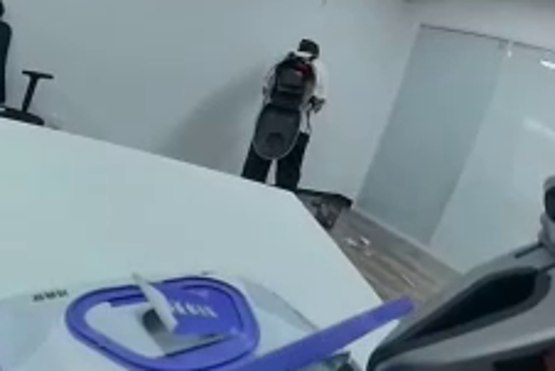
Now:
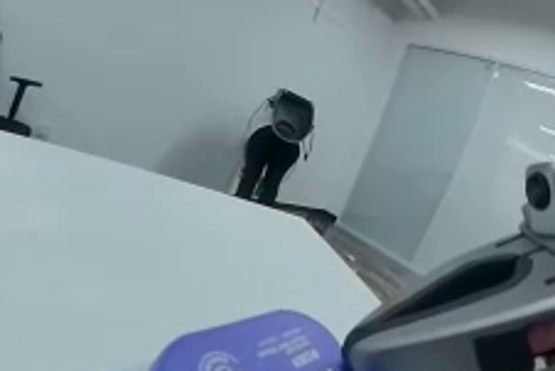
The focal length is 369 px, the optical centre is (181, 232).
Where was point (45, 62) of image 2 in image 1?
[53, 55]
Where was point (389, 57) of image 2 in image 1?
[401, 38]
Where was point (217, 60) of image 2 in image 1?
[225, 46]
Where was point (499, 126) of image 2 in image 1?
[514, 106]
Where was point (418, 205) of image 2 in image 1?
[433, 187]
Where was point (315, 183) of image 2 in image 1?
[329, 166]
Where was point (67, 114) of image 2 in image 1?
[77, 106]
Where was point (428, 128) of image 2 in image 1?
[442, 109]
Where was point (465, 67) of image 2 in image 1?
[478, 46]
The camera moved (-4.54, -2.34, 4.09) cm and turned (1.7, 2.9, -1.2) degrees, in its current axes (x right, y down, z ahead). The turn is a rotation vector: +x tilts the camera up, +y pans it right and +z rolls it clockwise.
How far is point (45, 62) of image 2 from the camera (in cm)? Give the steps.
Match in image 1: (53, 55)
Lens distortion: too large to triangulate
Depth ≈ 235.5 cm
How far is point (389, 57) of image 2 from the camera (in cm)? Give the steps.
Match in image 1: (401, 38)
Lens distortion: too large to triangulate
Depth ≈ 401.4 cm
